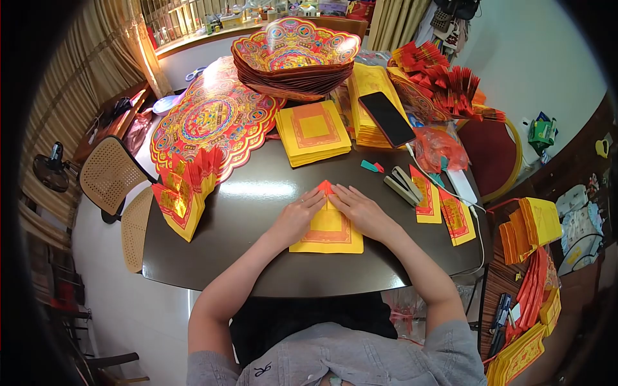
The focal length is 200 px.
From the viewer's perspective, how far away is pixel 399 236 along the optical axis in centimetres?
37.3

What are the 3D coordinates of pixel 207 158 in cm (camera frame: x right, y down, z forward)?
(-29.1, -9.5, 43.4)

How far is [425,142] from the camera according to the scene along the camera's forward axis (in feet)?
1.730

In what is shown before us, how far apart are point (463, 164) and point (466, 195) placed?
0.296 ft

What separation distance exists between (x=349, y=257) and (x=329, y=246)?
0.050 metres

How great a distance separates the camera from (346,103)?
59.0 centimetres

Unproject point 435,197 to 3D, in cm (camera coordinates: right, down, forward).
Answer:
(30.3, 0.4, 47.6)

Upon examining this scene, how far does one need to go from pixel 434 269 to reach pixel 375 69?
66.4cm

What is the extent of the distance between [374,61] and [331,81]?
46.0cm

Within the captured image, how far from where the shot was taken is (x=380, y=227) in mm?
380

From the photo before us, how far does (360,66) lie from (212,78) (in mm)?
1375

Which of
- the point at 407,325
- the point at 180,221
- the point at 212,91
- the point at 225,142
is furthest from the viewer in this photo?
the point at 407,325

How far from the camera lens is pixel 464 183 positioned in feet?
1.629

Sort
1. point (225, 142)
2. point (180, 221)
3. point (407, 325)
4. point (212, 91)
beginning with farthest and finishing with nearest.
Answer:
1. point (407, 325)
2. point (212, 91)
3. point (225, 142)
4. point (180, 221)

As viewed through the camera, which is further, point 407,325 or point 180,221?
point 407,325

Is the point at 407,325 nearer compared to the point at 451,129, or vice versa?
the point at 451,129

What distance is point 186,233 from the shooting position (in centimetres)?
38.0

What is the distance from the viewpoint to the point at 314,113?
0.528 metres

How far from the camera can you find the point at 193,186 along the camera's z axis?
367 millimetres

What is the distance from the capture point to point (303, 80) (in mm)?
436

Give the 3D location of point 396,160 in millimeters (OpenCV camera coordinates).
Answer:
(206, -102, 528)

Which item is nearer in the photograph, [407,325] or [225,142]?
[225,142]

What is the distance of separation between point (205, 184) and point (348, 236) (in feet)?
1.149
